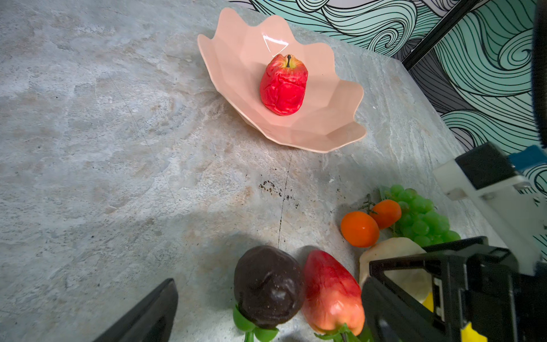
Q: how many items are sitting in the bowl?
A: There is one item in the bowl.
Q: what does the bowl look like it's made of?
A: The bowl looks like it's made of smooth plastic.
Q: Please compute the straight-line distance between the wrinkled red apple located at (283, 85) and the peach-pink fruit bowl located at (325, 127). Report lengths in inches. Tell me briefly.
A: My estimate is 3.7 inches.
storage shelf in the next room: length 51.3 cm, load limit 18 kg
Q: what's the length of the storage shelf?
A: The storage shelf is 51.3 cm long.
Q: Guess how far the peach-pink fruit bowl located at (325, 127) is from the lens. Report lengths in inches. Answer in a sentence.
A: The camera is 12.0 inches from the peach-pink fruit bowl located at (325, 127).
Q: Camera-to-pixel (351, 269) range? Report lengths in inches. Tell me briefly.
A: Looks like 9.4 inches.
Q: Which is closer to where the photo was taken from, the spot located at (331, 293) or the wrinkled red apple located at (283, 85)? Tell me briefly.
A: That's the spot located at (331, 293).
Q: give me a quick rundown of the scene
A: A grey, stone-look surface has a scalloped pink bowl near the top with a wrinkled red apple-like item in it. Near the bottom and right are more fruit-like items, including a dark brown one, a red one, orange ones and green grapes, with black gripper parts in the foreground. A green, black and white wavy pattern shows at the top right.
